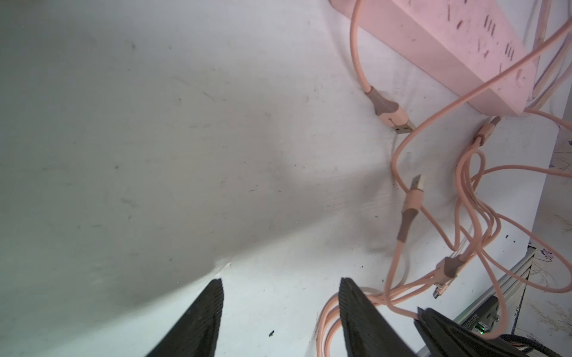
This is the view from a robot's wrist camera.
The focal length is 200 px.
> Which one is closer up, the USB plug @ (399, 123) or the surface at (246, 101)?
the surface at (246, 101)
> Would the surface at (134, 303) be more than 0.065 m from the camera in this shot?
yes
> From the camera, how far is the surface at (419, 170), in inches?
7.0 in
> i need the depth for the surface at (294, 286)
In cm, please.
13.6 cm
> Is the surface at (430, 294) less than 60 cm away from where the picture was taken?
yes
